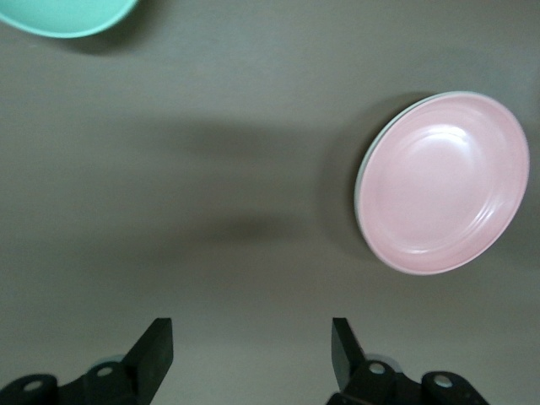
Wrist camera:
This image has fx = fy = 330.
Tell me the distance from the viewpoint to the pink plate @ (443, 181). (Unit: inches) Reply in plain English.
From where the picture was taken, the pink plate @ (443, 181) is about 14.5 inches away.
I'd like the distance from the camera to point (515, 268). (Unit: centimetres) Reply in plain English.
Point (515, 268) lies at roughly 44.3 centimetres from the camera.
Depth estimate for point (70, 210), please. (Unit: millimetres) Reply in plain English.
The estimated depth of point (70, 210) from the camera is 328 millimetres.
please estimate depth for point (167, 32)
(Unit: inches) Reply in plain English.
From where the picture was taken, point (167, 32) is about 11.3 inches away.
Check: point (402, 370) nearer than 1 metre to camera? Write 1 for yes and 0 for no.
1
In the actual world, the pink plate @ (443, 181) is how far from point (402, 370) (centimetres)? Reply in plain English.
A string stretched from the pink plate @ (443, 181) to point (402, 370) would measure 29.1 centimetres.
